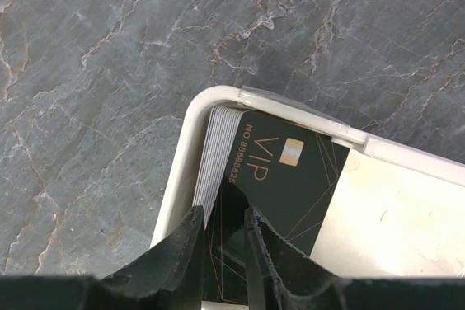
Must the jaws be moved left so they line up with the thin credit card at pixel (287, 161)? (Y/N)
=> N
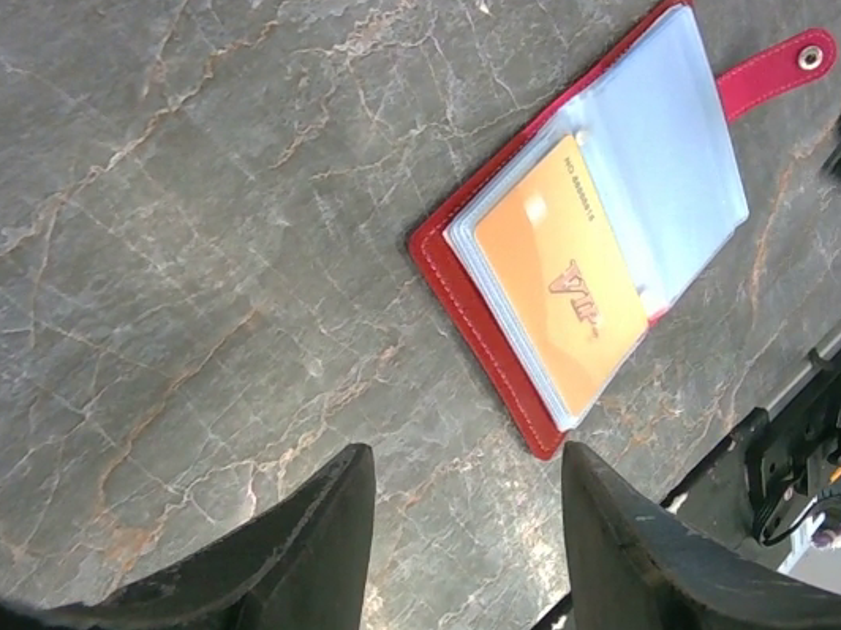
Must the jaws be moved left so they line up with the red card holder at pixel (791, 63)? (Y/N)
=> N
